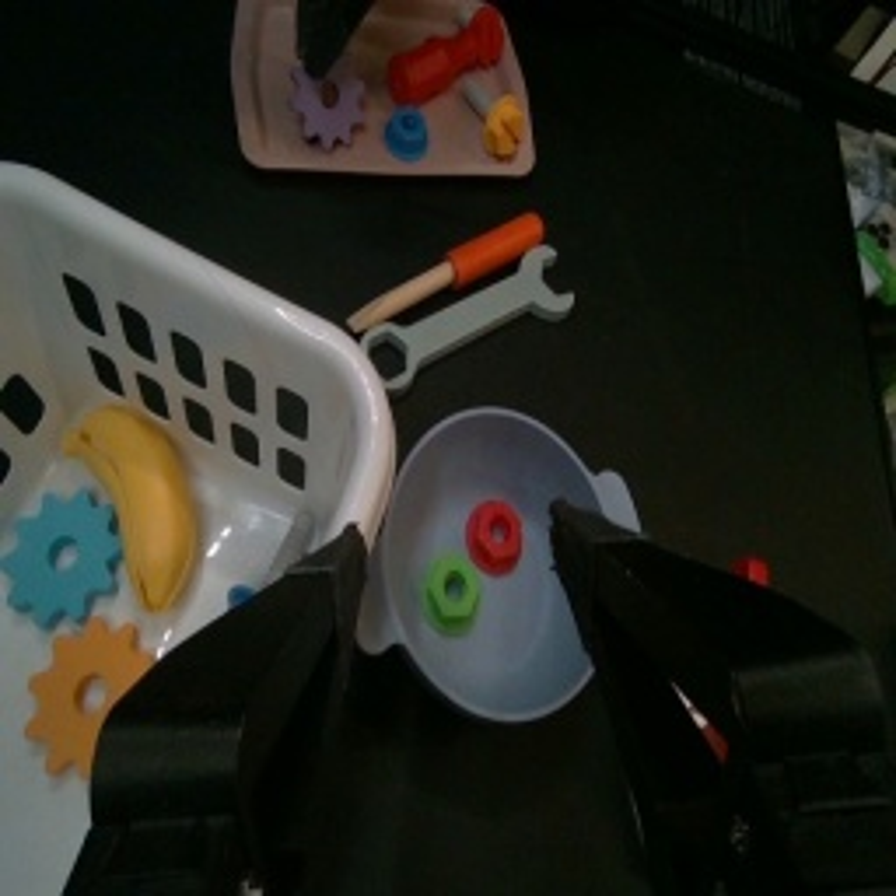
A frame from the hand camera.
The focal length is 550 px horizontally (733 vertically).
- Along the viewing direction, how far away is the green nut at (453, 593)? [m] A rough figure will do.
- 0.30 metres
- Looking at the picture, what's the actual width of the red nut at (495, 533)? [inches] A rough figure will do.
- 1 inch
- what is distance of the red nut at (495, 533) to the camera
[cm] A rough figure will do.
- 32 centimetres
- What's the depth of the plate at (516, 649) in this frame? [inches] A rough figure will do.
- 12 inches
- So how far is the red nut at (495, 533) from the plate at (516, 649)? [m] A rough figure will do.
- 0.05 metres
